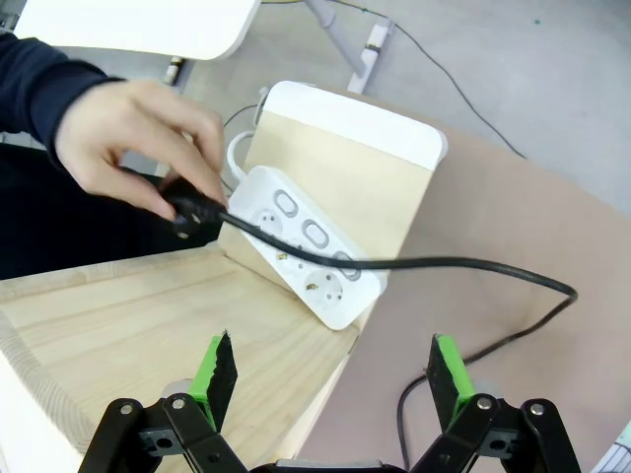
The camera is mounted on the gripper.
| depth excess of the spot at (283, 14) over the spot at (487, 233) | 1.074m |
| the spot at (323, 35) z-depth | 1.380m |
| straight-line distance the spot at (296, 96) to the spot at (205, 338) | 0.274m |
